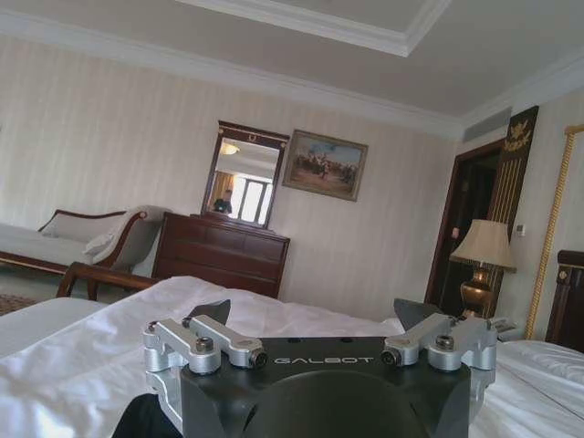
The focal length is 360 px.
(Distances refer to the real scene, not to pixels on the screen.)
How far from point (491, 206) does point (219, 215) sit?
2.454m

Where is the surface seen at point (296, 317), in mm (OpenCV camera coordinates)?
(12, 376, 1453)

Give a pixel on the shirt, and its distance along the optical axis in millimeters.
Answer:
(141,420), 496 millimeters

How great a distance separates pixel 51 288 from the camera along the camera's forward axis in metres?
3.023

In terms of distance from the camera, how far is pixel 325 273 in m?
3.714

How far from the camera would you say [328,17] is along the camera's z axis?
2.695 meters

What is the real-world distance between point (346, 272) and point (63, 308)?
2711 millimetres

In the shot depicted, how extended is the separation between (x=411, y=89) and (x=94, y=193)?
3.237 m

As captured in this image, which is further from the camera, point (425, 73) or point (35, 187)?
point (35, 187)

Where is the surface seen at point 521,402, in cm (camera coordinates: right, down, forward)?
(60.7, 47.6, 94.9)

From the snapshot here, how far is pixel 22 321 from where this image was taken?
125.9 centimetres

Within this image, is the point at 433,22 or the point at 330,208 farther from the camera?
the point at 330,208

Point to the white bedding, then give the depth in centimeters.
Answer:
(73, 356), 72.1 centimeters

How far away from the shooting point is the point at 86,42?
357.4 centimetres

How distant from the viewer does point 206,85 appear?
3652 millimetres

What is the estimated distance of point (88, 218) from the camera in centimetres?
349.0

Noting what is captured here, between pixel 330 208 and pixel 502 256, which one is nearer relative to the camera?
pixel 502 256

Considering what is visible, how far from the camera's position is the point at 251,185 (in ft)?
11.964

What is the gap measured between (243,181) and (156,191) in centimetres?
87.6
